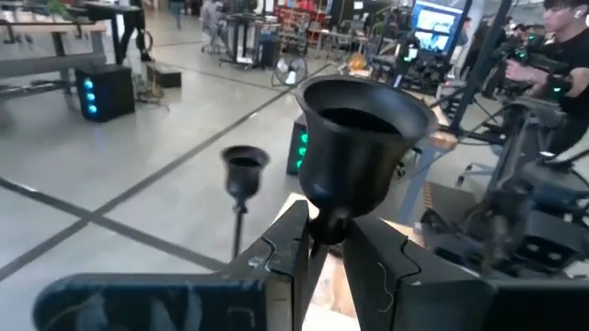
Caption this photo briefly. Robot gripper at work in a busy workshop
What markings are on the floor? Dark straight lines cross the pale grey floor.
What's the depth of the spot at x=198, y=44 in this frame, in m? Round it. approx. 5.8 m
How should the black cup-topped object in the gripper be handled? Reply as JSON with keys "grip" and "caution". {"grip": "hold it firmly by the narrow part below the cup", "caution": "keep it upright and move it slowly so it doesn't tip or hit anything"}
